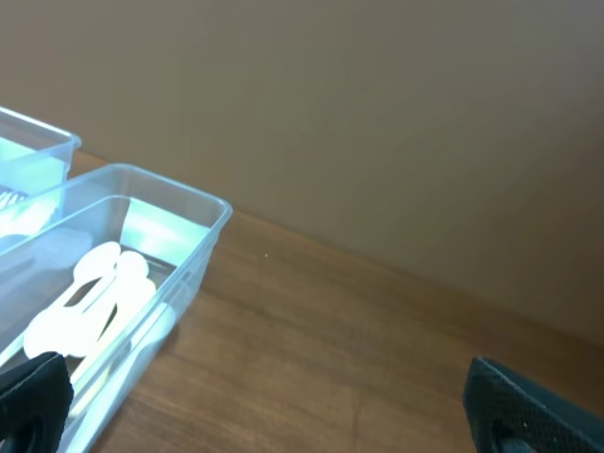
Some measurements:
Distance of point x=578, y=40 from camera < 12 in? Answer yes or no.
No
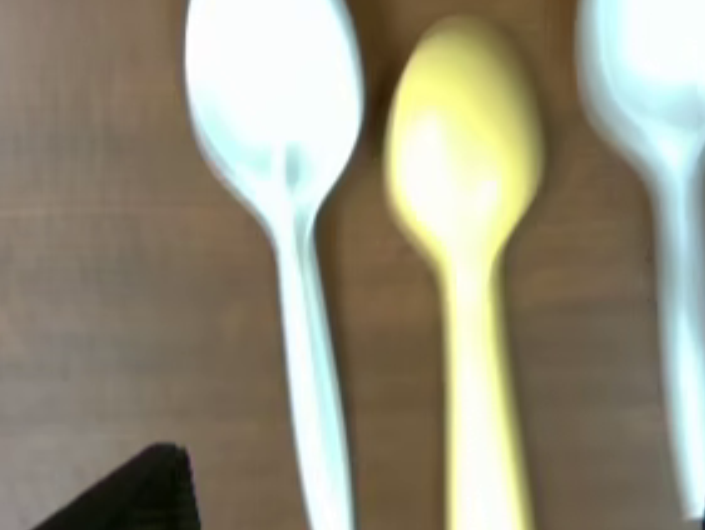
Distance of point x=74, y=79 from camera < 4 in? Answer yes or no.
No
